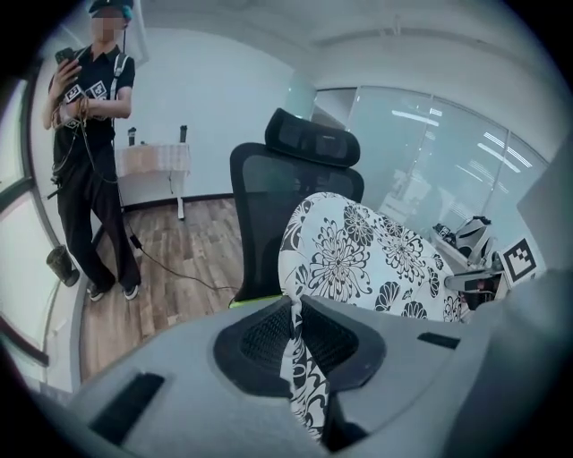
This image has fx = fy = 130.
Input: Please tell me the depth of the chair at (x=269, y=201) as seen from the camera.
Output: The camera is 15.4 inches from the chair at (x=269, y=201).
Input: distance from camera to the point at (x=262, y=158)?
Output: 14.3 inches or so.
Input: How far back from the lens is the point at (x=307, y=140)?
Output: Depth: 15.7 inches.
